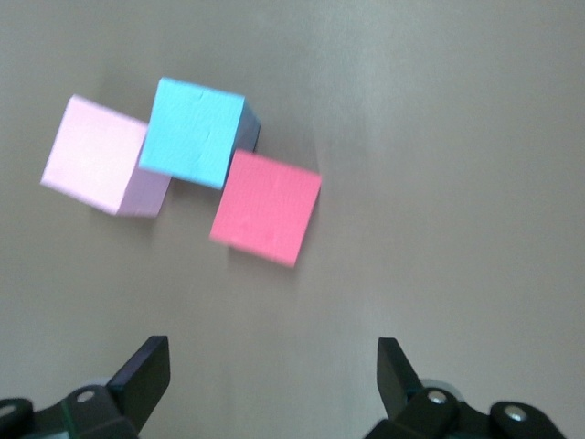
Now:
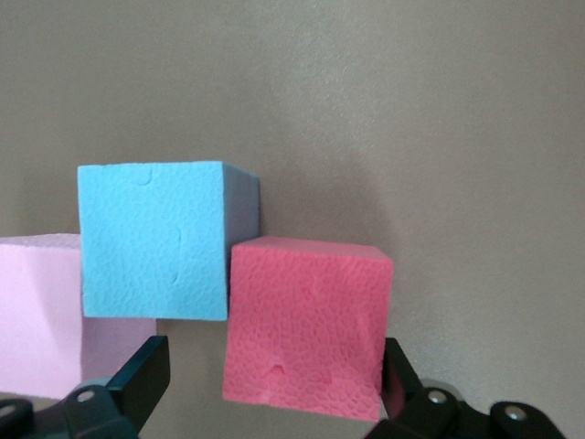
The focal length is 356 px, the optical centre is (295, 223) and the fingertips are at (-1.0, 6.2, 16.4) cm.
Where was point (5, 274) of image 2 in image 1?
[98, 126]
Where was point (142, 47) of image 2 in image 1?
[208, 16]
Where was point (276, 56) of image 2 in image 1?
[292, 49]
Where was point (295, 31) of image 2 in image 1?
[309, 38]
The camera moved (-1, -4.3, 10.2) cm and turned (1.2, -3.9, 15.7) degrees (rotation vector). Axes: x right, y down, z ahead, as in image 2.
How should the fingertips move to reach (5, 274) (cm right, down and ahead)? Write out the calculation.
In image 1: (98, 126)
Lens distortion: small
Corrected for the turn = (98, 126) rotated by (-1.2, 3.9, -15.7) degrees = (112, 189)
Shift in x = 112 − 5 = 107 px
Pixels from centre = 112 − 295 = -183 px
Depth = (focal length × move right − pixels from centre × move ahead) / shift = (356 × (-1) − (-183) × 10.2) / 107 = (-356 − (-1866.6)) / 107 = 1510.6 / 107 = 14.1 cm
Right of the camera ≈ -11.7 cm
Down from the camera ≈ 2.1 cm
Offset = (right, down, depth) − fingertips = (-11.7, 2.1, 14.1) − (-1.0, 6.2, 16.4) = (-10.7, -4.1, -2.3) cm
Would closing now pinch that exact spot? no
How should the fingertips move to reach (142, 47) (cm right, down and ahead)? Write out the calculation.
In image 1: (208, 16)
Lens distortion: small
Corrected for the turn = (208, 16) rotated by (-1.2, 3.9, -15.7) degrees = (184, 57)
Shift in x = 184 − 142 = 42 px
Pixels from centre = 184 − 295 = -111 px
Depth = (focal length × move right − pixels from centre × move ahead) / shift = (356 × (-1) − (-111) × 10.2) / 42 = (-356 − (-1132.2)) / 42 = 776.2 / 42 = 18.5 cm
Right of the camera = (x − centre x) × depth / focal length = (142 − 295) × 18.5 / 356 = -8.0 cm
Down from the camera = (y − centre y) × depth / focal length = (47 − 223) × 18.5 / 356 = -9.1 cm
Offset = (right, down, depth) − fingertips = (-8.0, -9.1, 18.5) − (-1.0, 6.2, 16.4) = (-7.0, -15.3, 2.1) cm
Would closing now pinch that exact spot? no
